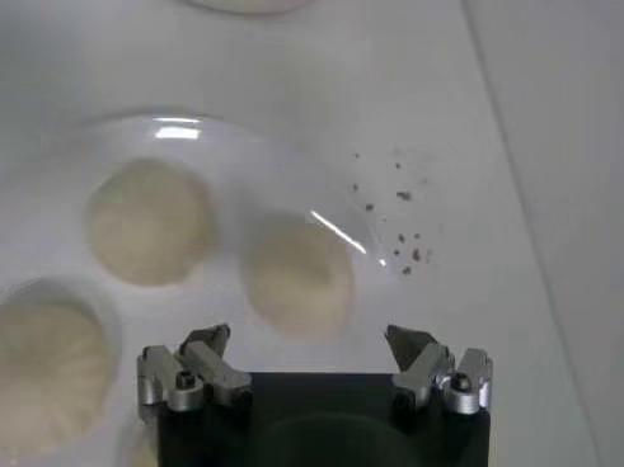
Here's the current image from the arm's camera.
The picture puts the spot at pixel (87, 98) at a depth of 30 centimeters.
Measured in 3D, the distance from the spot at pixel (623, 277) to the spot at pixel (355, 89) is 28 centimeters.
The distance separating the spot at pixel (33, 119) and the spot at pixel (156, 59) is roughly 10 centimeters.
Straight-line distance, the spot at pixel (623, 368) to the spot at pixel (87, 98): 49 centimeters.
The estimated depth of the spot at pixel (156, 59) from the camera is 33 centimeters.
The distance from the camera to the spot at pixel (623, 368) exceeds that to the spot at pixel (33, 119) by 9 centimeters.
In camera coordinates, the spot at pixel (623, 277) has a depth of 37 centimeters.
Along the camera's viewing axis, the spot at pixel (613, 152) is 37 centimeters out.
